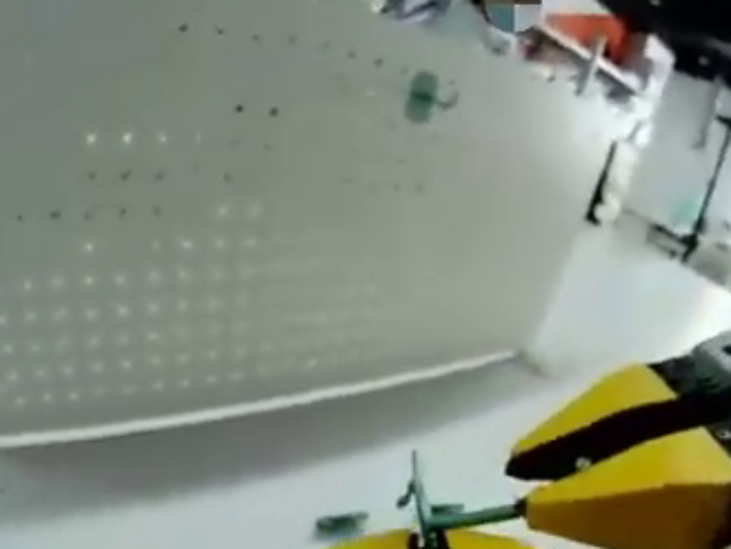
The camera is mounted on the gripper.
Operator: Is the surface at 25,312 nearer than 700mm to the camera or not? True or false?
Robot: True
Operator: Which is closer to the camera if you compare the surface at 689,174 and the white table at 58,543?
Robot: The white table at 58,543
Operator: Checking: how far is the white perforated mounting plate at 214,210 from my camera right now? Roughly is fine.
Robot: About 342mm
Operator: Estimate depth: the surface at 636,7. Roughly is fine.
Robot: About 3383mm
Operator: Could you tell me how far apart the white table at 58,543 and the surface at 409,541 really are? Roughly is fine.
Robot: About 324mm
